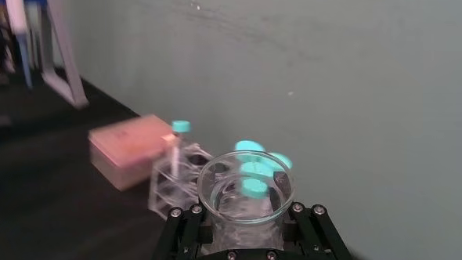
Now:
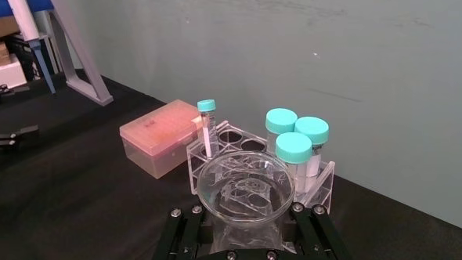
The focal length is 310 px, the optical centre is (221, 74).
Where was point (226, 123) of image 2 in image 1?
[196, 146]
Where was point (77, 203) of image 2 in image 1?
[33, 202]
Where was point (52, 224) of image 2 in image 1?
[2, 220]
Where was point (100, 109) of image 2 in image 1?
[72, 110]
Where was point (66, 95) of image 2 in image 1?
[41, 91]
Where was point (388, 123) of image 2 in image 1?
[348, 169]
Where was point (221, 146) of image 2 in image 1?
[187, 168]
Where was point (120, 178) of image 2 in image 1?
[81, 184]
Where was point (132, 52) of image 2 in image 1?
[114, 59]
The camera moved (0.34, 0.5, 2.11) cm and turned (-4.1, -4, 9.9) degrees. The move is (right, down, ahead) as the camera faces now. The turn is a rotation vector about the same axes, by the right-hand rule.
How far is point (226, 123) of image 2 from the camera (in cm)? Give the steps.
Same point in image 1: (196, 146)
Lens distortion: small
Without the rotation = (196, 146) rotated by (4.1, 4, -9.9) degrees = (228, 124)
Shift in x = 228 - 226 = 2 px, too small to triangulate
Estimated depth ≈ 42.2 cm
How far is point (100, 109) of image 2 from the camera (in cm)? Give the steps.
Same point in image 1: (72, 110)
Lens distortion: small
Without the rotation = (72, 110) rotated by (4.1, 4, -9.9) degrees = (105, 109)
Shift in x = 105 - 100 = 5 px, too small to triangulate
Estimated depth ≈ 62.6 cm
